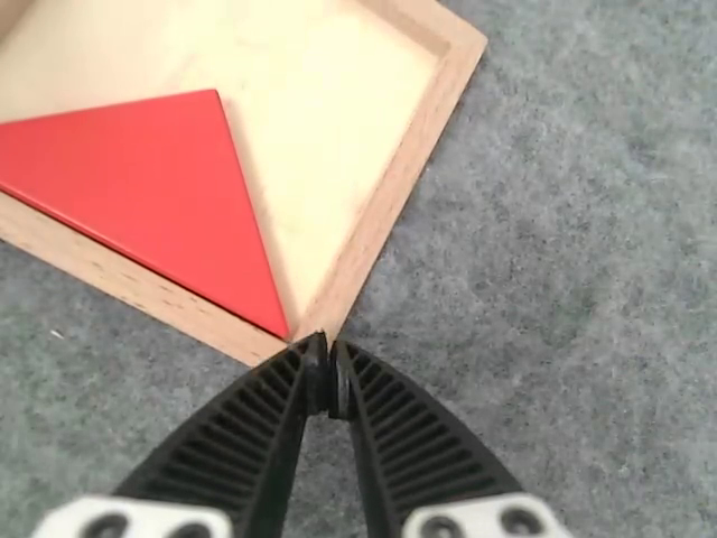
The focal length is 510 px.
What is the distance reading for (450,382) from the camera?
0.152 metres

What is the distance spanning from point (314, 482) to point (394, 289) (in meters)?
0.058

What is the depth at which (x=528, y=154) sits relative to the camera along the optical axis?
0.171m

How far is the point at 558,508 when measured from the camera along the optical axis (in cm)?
15.5

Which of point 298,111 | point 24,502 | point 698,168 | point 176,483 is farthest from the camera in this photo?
point 698,168

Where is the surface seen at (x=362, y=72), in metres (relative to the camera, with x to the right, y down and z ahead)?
(0.003, -0.059, 0.158)

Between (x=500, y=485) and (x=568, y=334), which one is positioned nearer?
(x=500, y=485)

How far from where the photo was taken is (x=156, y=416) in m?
0.131

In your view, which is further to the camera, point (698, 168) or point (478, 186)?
point (698, 168)

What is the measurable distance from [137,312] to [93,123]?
4.8 centimetres

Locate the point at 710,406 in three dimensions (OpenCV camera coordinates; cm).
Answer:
(12.3, 5.0, 17.5)

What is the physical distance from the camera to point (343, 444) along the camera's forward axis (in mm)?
142

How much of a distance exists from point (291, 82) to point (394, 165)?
0.129 ft

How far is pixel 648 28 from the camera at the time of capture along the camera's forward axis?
0.190 metres

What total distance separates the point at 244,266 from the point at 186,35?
0.070 meters

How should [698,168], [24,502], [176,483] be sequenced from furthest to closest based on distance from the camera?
[698,168] → [24,502] → [176,483]

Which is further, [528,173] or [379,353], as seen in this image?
[528,173]

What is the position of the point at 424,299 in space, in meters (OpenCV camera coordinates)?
(0.022, 0.011, 0.154)

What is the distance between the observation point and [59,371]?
0.128 metres

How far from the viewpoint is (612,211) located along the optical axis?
0.176 m

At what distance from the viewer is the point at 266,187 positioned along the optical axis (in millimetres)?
147

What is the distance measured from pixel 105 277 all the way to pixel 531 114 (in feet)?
0.462

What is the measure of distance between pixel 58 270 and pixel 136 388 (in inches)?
1.41
